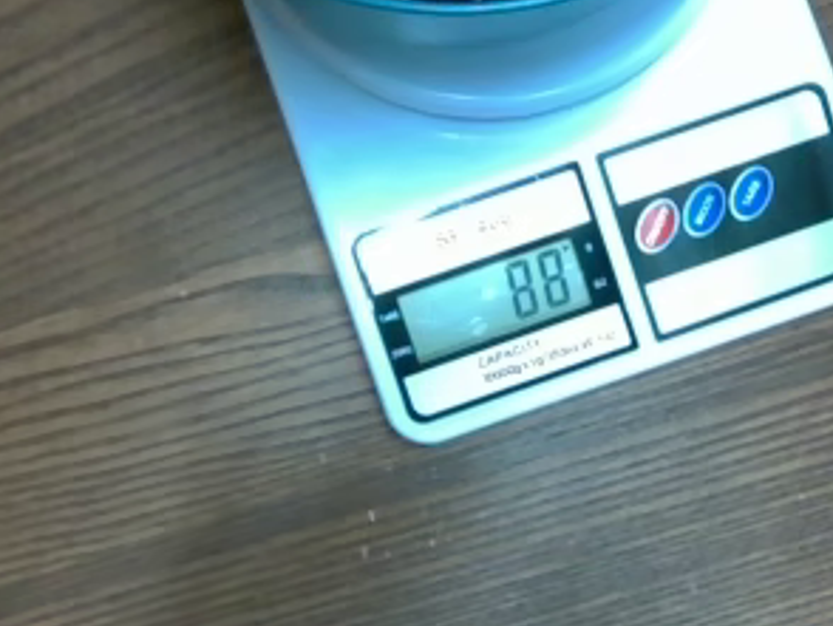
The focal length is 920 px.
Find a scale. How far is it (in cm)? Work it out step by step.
Position in the image: (621, 273)
Opposite edges: (319, 216), (823, 44)
Size in pixels = √((823 − 319)² + (216 − 44)²) = 533 px
Actual size ≈ 15.2 cm
Depth = focal length × actual size / size in pixels = 920 × 15.2 / 533 = 26.2 cm
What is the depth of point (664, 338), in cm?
26.3
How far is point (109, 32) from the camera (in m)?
0.283
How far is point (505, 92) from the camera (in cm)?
24.5
